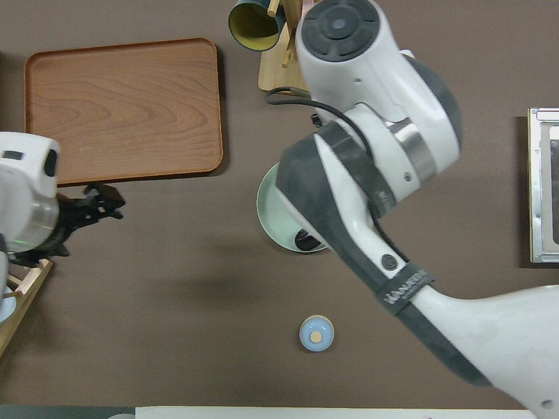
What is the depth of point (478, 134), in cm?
86.8
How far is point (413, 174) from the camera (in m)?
0.384
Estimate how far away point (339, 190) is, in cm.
37.2
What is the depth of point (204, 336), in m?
0.833
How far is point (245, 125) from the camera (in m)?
0.870
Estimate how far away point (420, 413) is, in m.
0.818
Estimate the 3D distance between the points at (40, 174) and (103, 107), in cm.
43.8
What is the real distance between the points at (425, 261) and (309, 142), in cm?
51.6
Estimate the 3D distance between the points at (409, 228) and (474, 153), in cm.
19.5
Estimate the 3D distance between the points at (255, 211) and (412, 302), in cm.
53.7
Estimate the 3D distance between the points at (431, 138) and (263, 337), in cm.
59.0
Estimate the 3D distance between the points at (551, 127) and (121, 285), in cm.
86.6
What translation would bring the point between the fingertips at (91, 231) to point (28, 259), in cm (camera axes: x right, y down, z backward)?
-3.5, 3.1, 8.6
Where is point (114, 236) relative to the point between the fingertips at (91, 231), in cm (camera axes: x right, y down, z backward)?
-5.4, 2.3, -18.1
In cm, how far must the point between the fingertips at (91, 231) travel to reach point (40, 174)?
21.0
